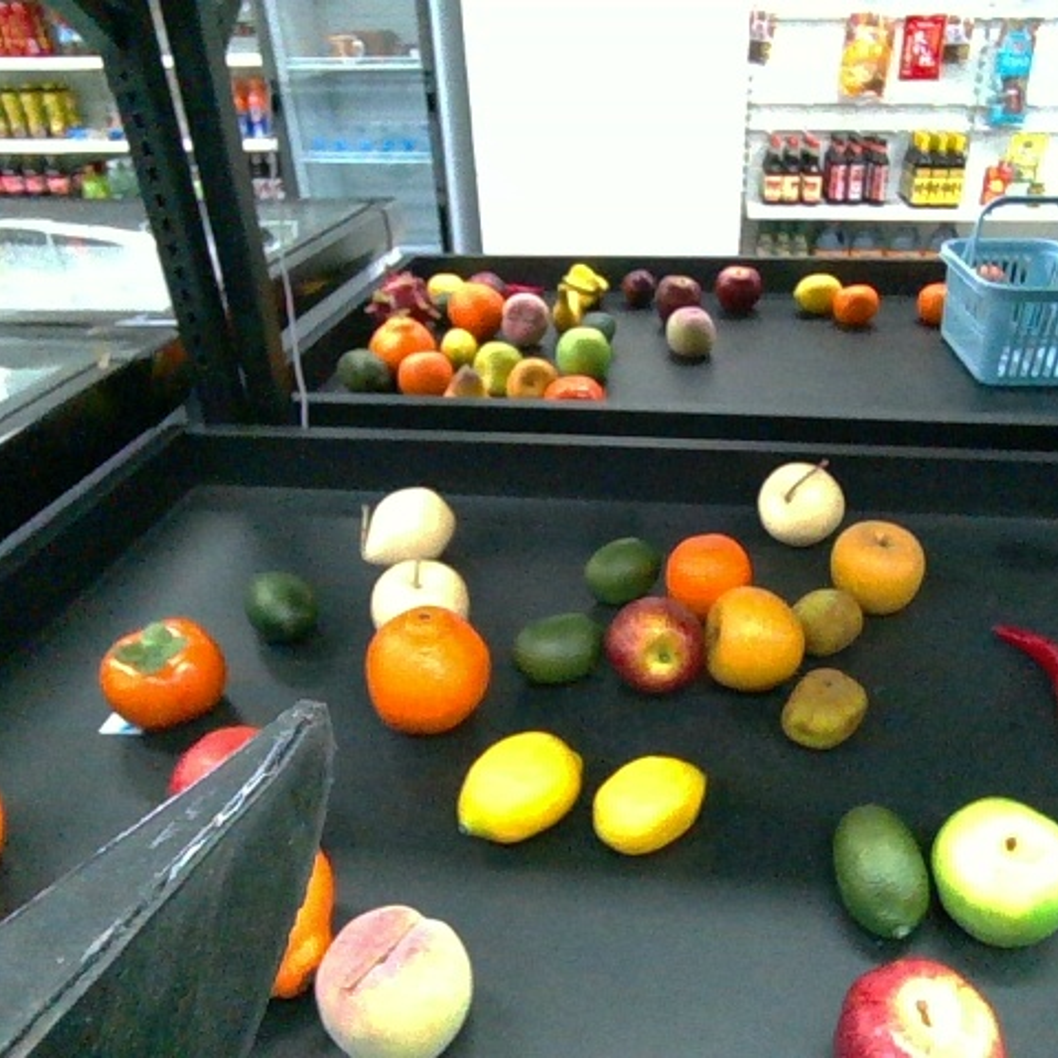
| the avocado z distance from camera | 55.2 cm |
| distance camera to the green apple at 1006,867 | 53.4 cm |
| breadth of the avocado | 5.6 cm |
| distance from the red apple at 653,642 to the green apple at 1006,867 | 31.0 cm |
